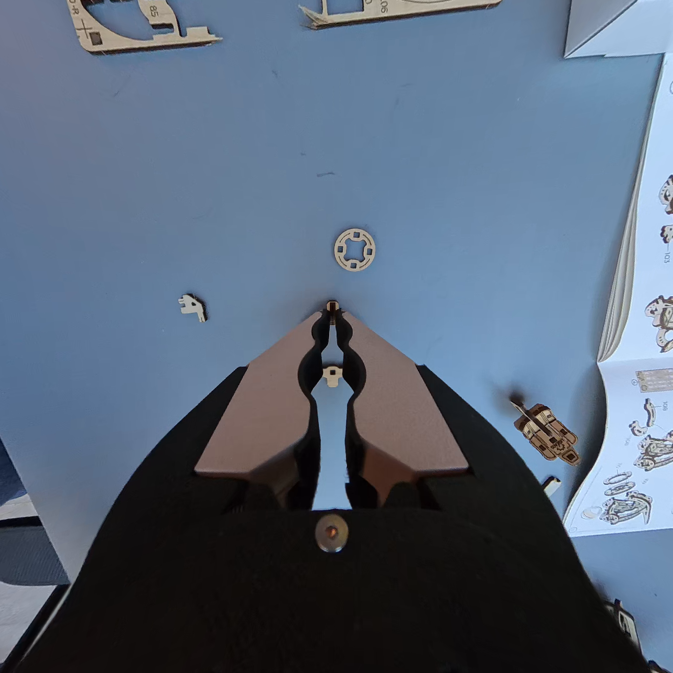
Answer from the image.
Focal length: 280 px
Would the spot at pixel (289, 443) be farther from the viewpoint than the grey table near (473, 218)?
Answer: nope
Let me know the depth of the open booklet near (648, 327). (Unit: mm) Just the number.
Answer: 160
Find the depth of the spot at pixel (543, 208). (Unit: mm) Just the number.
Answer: 149
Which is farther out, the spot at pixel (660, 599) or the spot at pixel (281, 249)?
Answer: spot at pixel (660, 599)
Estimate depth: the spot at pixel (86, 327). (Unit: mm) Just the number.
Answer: 160
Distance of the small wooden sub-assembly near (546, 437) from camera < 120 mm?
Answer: nope
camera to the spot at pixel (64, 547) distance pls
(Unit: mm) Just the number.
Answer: 208
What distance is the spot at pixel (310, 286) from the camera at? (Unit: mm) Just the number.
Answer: 158
